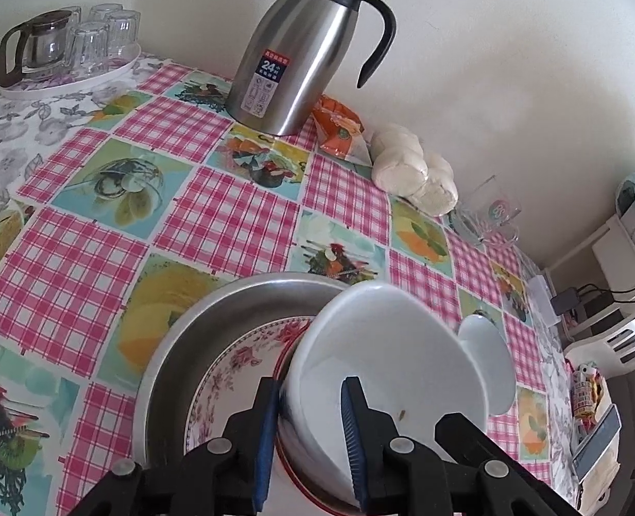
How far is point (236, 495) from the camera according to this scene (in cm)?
5.5

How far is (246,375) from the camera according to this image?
0.185 m

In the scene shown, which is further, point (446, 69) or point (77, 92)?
point (446, 69)

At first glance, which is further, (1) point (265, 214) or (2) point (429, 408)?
(1) point (265, 214)

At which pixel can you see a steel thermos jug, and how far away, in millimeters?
(305, 50), 334 millimeters

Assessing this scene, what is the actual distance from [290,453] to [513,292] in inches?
22.36

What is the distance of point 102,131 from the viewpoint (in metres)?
0.290

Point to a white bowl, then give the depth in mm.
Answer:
[387, 359], 166 mm

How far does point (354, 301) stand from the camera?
0.465 ft

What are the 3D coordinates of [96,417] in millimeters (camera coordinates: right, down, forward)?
(-147, 99, 151)

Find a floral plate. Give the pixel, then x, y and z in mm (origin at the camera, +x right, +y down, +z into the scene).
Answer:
(227, 390), at (-54, 78, 172)

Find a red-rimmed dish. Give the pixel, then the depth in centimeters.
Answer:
(336, 505), 9.7 centimeters

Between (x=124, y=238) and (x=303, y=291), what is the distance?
16.1 centimetres

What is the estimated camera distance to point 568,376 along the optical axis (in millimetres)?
498

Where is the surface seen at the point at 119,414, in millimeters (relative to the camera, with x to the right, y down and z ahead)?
(-133, 99, 160)

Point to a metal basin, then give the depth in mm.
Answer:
[176,348], 156 mm

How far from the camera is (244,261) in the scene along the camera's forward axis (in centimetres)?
28.1

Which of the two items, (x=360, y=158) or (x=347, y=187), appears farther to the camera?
(x=360, y=158)

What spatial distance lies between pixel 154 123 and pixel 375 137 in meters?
0.329

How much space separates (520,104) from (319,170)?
1.419 feet

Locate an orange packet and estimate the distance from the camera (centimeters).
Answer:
(341,130), 43.2 centimeters

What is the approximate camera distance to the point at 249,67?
359mm

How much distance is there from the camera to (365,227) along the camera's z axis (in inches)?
15.49
